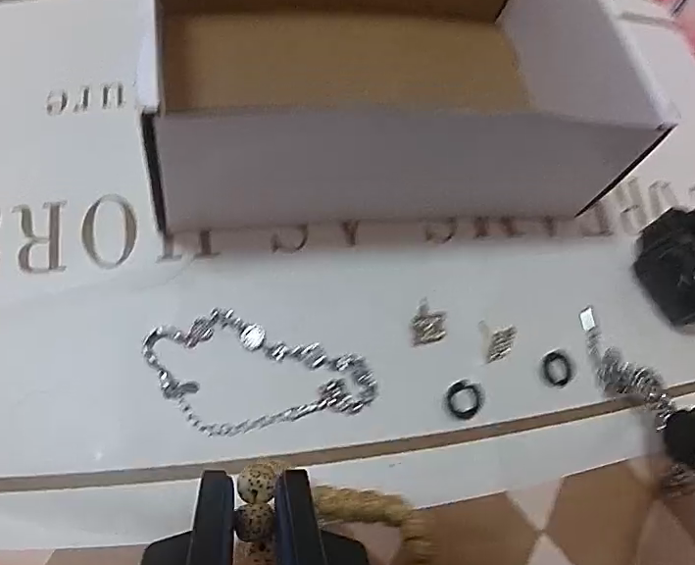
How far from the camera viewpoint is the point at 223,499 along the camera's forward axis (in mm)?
101

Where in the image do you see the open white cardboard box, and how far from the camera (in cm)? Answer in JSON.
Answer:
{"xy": [392, 160], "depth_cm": 19.0}

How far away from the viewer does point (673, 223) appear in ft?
0.77

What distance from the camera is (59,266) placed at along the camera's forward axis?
196mm

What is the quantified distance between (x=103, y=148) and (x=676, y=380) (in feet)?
0.86

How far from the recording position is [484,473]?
8.00 inches

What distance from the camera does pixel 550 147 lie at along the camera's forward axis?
0.19 metres

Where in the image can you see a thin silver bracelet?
(260, 376)

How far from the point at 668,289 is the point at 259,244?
0.18 meters

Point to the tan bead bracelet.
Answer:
(368,518)

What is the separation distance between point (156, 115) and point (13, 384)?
0.340 feet

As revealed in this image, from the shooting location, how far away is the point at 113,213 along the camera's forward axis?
0.21 m

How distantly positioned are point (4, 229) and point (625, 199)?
271 mm

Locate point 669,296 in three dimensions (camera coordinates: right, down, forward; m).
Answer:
(0.144, 0.004, 0.241)

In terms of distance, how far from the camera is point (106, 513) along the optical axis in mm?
169

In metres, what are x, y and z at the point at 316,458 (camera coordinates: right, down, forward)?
(-0.010, 0.058, 0.192)

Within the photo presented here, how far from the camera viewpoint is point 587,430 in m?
0.22

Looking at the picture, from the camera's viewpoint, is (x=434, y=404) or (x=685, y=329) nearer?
(x=434, y=404)

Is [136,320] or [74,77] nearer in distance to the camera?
[136,320]

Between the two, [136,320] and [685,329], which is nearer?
[136,320]
